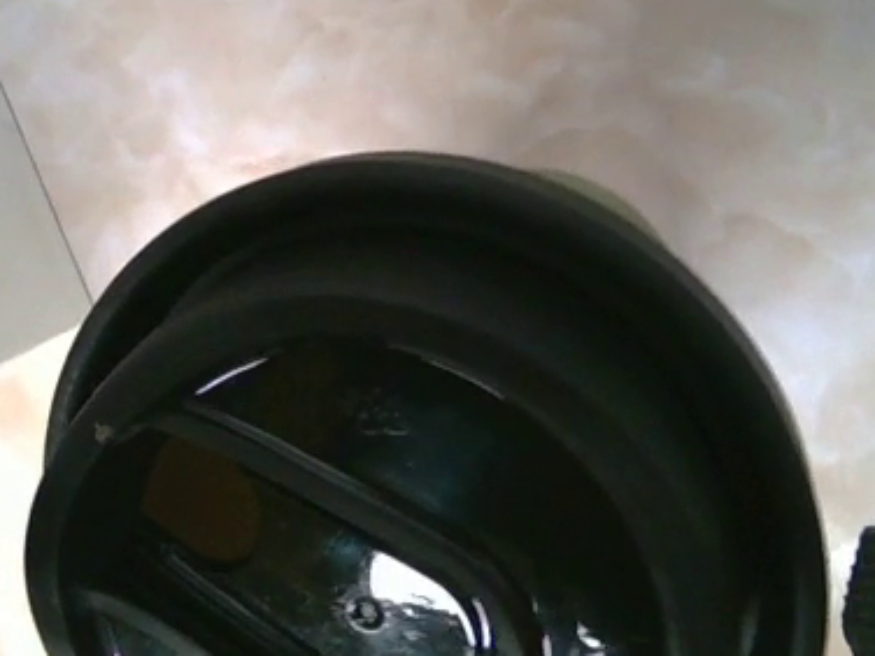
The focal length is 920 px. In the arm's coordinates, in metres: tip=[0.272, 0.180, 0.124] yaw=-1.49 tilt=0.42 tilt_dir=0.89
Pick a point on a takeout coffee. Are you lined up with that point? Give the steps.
Takeout coffee: at (427, 478)
Spot straight below the gripper: (414, 568)
Offset right in the picture ≈ 0.001 m
Offset up in the picture ≈ 0.010 m
Picture right, in the arm's axes = (cos(yaw), sin(yaw)) = (cos(-1.49), sin(-1.49)) = (0.081, -0.997)
Picture up, in the arm's axes = (-sin(yaw), cos(yaw)) = (0.997, 0.081)
Move = offset right * picture right + offset up * picture up = 0.001 * (0.081, -0.997) + 0.010 * (0.997, 0.081) = (0.010, 0.000) m
Goal = tip + move = (0.272, 0.180) + (0.010, 0.000) = (0.282, 0.180) m
Distance to move = sqrt(0.010^2 + 0.000^2) = 0.010 m
Lined up (within 0.02 m)? 0.010 < 0.02, so yes
